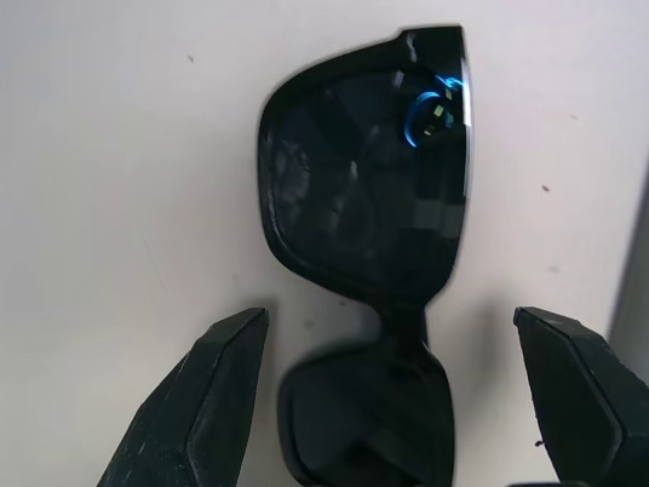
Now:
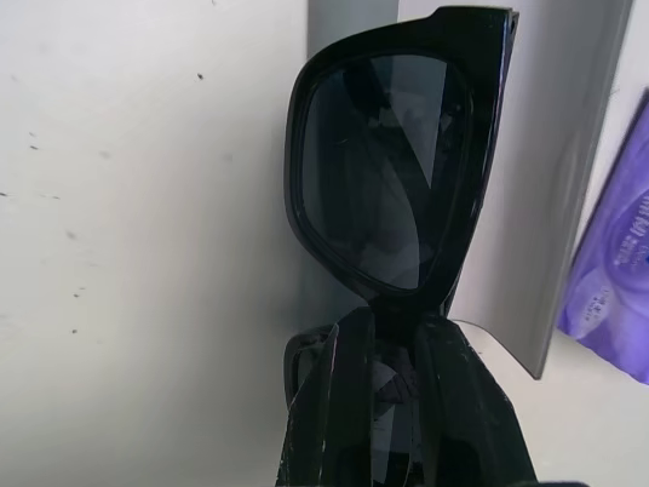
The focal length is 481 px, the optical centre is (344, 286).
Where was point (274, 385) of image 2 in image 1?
out of view
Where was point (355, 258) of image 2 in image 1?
moved
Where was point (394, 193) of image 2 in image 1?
moved
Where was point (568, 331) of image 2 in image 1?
out of view
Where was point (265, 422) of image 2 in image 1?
out of view
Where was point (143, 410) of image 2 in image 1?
out of view
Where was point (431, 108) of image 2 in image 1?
moved
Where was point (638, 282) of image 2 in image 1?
out of view
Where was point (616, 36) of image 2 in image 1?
out of view
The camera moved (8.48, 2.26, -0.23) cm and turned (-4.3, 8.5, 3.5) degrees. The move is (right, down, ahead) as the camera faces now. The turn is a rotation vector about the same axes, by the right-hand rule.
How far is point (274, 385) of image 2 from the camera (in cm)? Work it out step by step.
In image 1: out of view, so can't triangulate
Depth by eye ≈ 20.7 cm
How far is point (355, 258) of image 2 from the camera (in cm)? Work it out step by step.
In image 1: it moved, so can't triangulate
Depth by eye ≈ 12.5 cm
